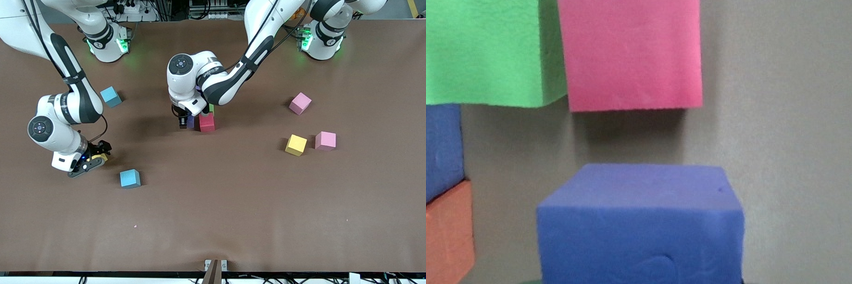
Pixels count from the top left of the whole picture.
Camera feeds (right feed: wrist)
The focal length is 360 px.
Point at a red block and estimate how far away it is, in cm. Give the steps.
Position in the image: (630, 38)
Edge pixels: (563, 42), (700, 37)
Apparent size = √((700 − 563)² + (42 − 37)²) = 137 px
Actual size ≈ 5.8 cm
Distance = focal length × actual size ÷ apparent size = 360 × 5.8 ÷ 137 = 15.2 cm
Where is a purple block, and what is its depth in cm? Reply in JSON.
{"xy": [642, 262], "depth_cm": 10.2}
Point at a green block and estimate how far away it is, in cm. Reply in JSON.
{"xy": [477, 34], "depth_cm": 15.0}
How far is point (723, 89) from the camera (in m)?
0.216
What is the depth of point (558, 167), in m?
0.228
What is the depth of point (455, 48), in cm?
15.1
